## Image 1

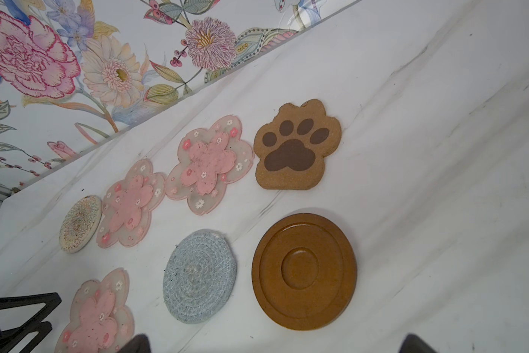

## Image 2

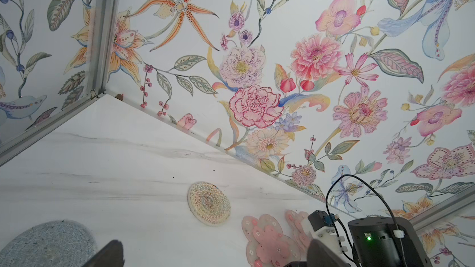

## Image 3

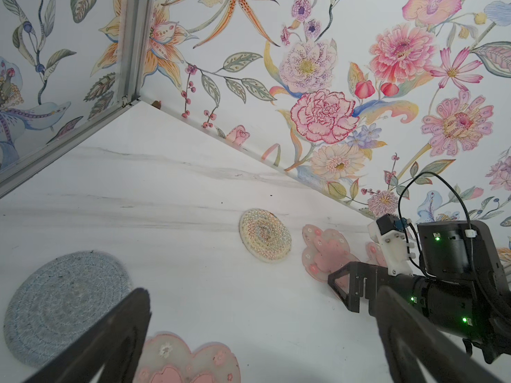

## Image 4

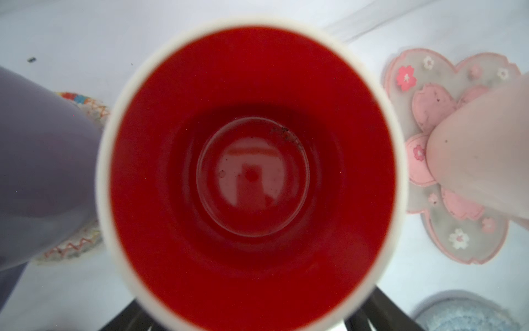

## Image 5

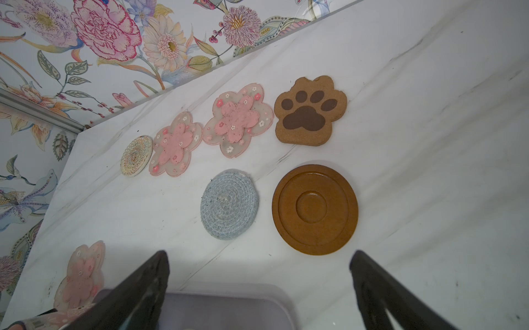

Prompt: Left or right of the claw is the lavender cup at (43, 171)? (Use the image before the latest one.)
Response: left

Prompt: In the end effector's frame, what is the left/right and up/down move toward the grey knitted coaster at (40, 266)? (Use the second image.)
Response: left 8.5 inches / down 5.8 inches

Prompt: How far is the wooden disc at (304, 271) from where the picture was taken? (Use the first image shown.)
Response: 10.1 inches

